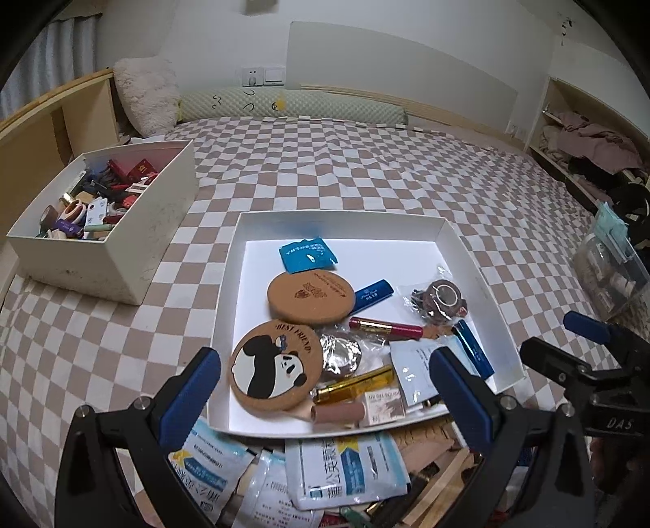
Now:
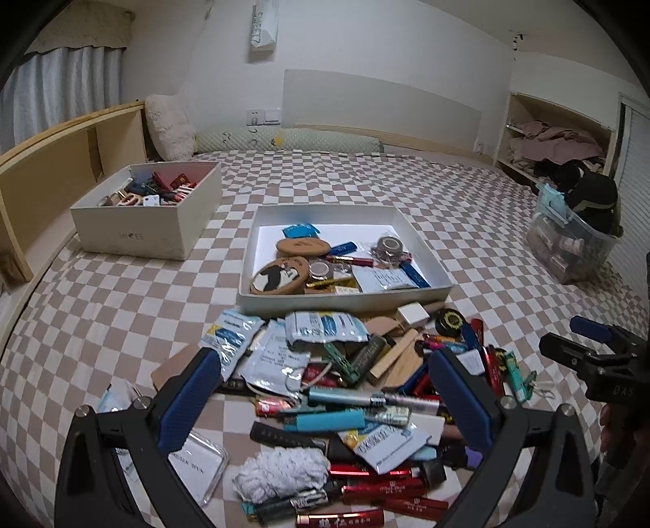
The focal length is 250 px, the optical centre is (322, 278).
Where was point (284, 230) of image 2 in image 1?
[283, 252]
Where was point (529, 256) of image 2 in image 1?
[577, 285]
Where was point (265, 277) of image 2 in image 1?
[250, 361]
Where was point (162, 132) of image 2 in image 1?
[134, 101]
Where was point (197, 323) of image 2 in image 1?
hidden
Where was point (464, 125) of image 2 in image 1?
[498, 103]
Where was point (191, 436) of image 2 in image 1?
out of view
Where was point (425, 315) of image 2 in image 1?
hidden
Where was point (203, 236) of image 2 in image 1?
[166, 257]
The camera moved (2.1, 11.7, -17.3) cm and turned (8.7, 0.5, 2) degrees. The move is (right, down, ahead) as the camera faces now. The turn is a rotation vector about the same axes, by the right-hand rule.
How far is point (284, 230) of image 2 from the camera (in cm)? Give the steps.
Same point in image 1: (283, 252)
Lens distortion: small
Without the rotation = (283, 252) rotated by (-8.7, -0.5, -2) degrees = (281, 291)
Disparity in y = 291 − 230 = 61 px
Pixels from centre = 291 − 278 = 13 px
Depth = (focal length × move down − pixels from centre × move ahead) / disparity = (250 × 11.7 − 13 × (-17.3)) / 61 = (2925 − (-224.9)) / 61 = 3149.9 / 61 = 51.6 cm
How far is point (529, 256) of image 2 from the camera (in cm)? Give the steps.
Same point in image 1: (577, 285)
Lens distortion: too large to triangulate
Depth ≈ 53.9 cm
